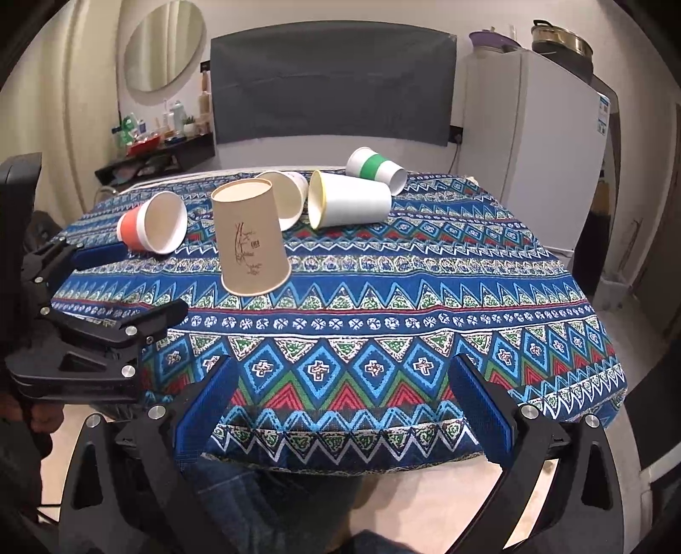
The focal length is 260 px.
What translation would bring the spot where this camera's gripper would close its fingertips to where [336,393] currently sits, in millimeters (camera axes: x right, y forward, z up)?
(-2, 24, -32)

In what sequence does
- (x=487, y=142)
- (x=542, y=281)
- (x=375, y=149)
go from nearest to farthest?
(x=542, y=281)
(x=487, y=142)
(x=375, y=149)

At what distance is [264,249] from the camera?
0.205 m

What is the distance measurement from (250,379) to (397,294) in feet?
0.468

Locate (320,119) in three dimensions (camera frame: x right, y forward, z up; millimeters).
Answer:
(-85, 1040, 750)

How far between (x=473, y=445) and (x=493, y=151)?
101.6 centimetres

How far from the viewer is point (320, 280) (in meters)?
0.242

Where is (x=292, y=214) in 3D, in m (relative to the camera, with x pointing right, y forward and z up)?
(-0.059, 0.325, 0.088)

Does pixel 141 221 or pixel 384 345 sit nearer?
pixel 384 345

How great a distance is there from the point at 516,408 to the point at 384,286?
7.05 inches

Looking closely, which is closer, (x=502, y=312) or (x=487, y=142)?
(x=502, y=312)

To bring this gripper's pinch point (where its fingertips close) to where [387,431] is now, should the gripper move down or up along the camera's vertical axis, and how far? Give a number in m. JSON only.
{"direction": "down", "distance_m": 0.049}

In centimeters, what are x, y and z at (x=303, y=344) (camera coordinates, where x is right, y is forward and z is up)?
(-2.6, 18.4, -4.4)

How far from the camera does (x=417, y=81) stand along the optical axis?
891 millimetres

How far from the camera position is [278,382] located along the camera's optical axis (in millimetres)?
156

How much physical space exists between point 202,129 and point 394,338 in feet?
4.578

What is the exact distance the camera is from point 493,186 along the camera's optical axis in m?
0.811

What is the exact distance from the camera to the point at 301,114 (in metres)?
1.024

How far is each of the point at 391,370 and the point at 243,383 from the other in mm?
99

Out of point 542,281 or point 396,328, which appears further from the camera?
point 542,281

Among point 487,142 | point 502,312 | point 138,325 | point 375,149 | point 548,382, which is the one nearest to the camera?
point 138,325

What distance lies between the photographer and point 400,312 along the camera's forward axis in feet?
0.695

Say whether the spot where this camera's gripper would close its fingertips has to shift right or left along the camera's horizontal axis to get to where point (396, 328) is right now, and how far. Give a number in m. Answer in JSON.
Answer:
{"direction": "right", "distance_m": 0.043}

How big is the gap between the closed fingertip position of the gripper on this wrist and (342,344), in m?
0.056

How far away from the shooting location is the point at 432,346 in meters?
0.184

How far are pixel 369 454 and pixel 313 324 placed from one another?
0.348 feet

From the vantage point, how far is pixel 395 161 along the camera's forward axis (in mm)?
1153
